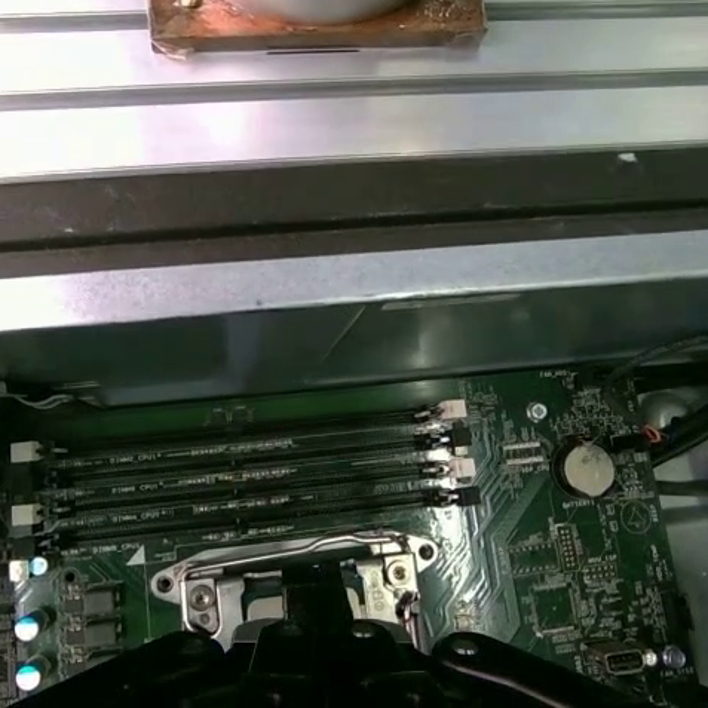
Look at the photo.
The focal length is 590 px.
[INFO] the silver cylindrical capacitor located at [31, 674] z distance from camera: 19 centimetres
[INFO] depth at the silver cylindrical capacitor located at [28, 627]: 19 centimetres
